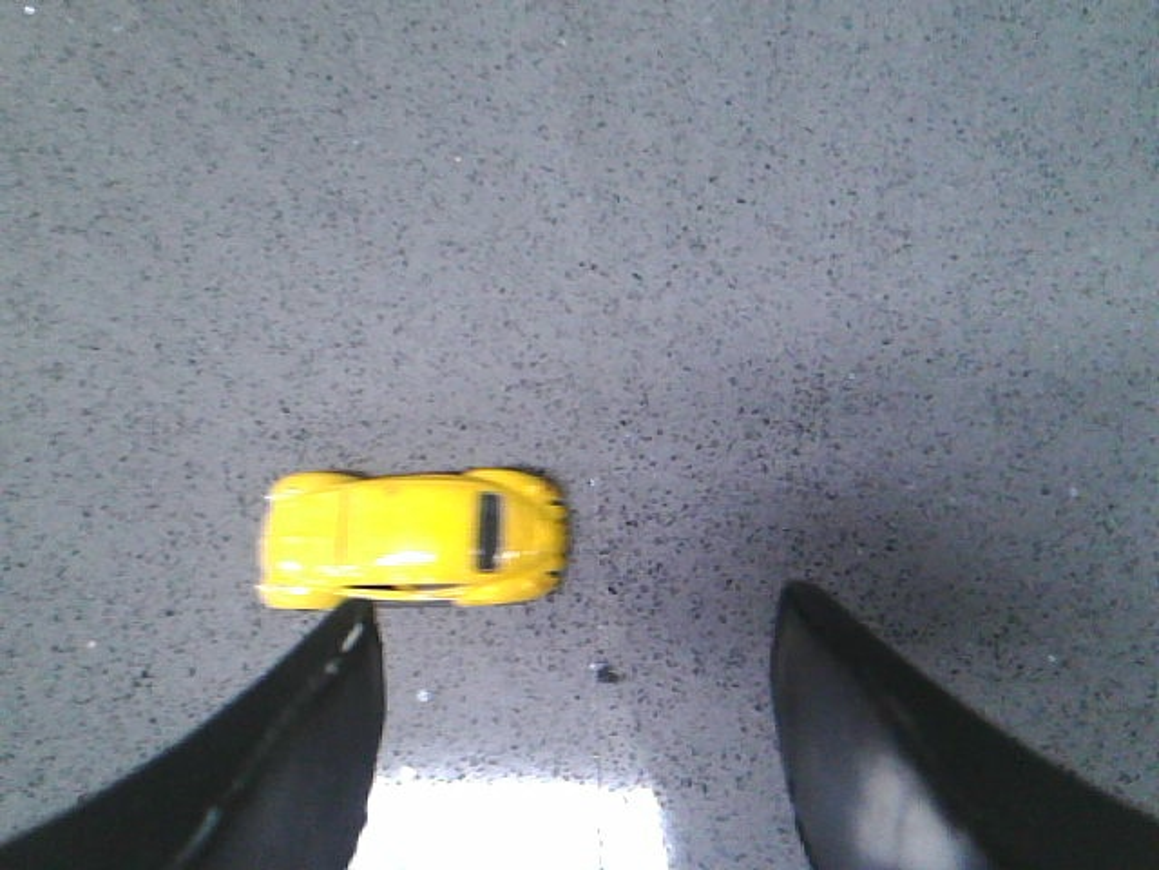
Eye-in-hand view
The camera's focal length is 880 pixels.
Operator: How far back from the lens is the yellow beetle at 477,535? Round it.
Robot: 29 centimeters.
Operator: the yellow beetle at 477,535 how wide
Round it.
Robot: 4 centimeters.
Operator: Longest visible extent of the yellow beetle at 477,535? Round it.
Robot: 10 centimeters.
